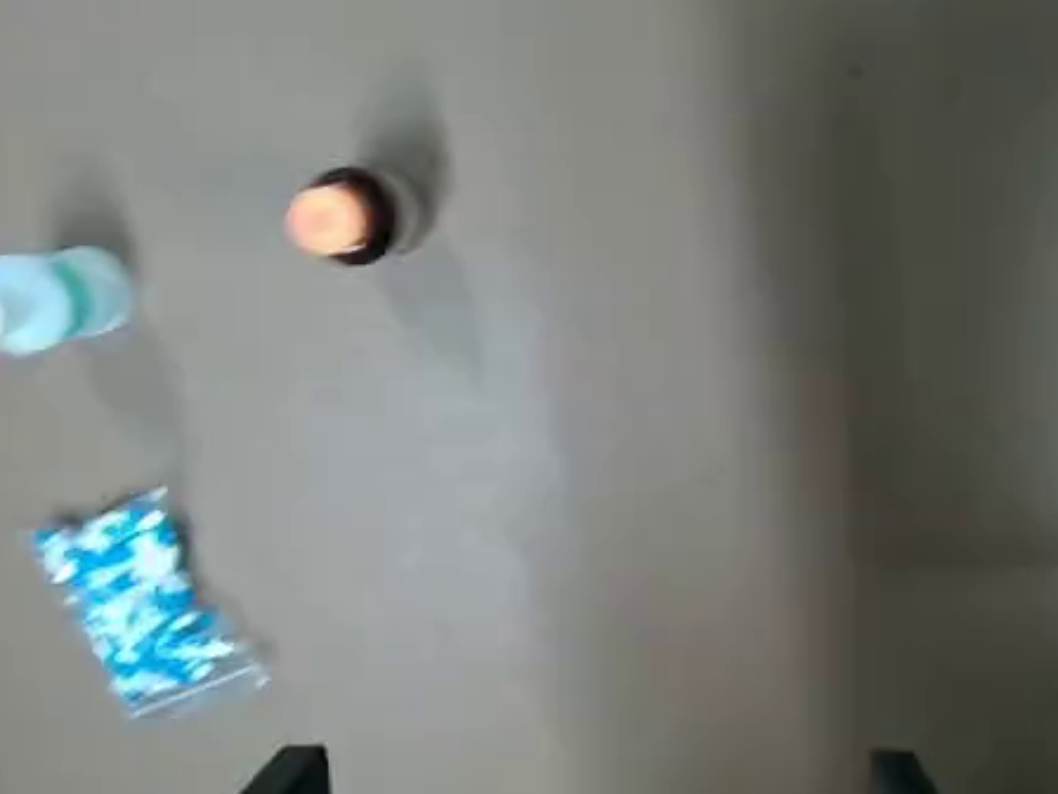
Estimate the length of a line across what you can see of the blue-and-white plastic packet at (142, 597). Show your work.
Real size ≈ 13.1 cm
Edges: (96, 515), (200, 701)
Apparent size = √((200 − 96)² + (701 − 515)²) = 213 px
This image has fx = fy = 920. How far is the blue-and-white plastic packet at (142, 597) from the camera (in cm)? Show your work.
Distance = focal length × real size ÷ apparent size = 920 × 13.1 ÷ 213 = 56.6 cm
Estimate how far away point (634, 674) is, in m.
0.565
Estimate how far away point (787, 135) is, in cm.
47.5
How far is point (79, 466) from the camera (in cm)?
52.3
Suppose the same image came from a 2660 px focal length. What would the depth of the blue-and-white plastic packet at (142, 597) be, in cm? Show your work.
Distance = focal length × real size ÷ apparent size = 2660 × 13.1 ÷ 213 = 163.6 cm
